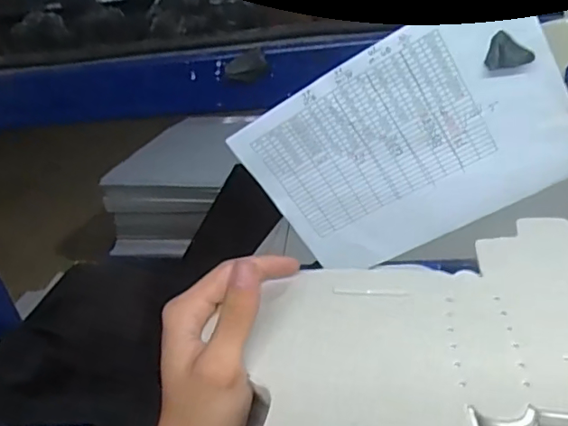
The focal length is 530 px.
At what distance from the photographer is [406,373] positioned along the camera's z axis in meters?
0.275

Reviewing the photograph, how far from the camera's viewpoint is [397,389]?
0.880 ft

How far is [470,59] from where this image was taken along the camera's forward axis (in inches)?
18.15

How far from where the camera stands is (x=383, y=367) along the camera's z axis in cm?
28.2

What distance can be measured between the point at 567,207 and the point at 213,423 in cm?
66.9

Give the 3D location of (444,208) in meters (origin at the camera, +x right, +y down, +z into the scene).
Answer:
(0.166, -0.005, 0.540)

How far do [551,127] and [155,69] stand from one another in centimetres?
37.7

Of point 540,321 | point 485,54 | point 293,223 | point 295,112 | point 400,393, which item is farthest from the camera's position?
point 293,223

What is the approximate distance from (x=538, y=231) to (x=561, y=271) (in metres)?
0.043

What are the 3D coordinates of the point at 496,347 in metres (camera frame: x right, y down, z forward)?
(0.115, 0.073, 0.282)

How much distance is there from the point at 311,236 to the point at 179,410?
0.989 ft

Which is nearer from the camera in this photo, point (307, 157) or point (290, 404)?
point (290, 404)

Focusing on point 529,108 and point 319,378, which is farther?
point 529,108

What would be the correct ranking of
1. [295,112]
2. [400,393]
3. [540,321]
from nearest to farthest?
[400,393]
[540,321]
[295,112]

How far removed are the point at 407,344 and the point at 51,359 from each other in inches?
12.71

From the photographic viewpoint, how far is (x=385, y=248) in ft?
1.876

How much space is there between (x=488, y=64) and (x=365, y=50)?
0.109 meters

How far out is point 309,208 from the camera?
556 millimetres

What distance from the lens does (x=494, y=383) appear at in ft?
0.862

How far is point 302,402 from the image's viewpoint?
0.272 meters

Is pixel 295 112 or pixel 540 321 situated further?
pixel 295 112

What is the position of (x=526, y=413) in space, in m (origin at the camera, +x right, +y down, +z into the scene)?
(0.116, 0.096, 0.248)

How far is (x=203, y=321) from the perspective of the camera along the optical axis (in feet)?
1.061
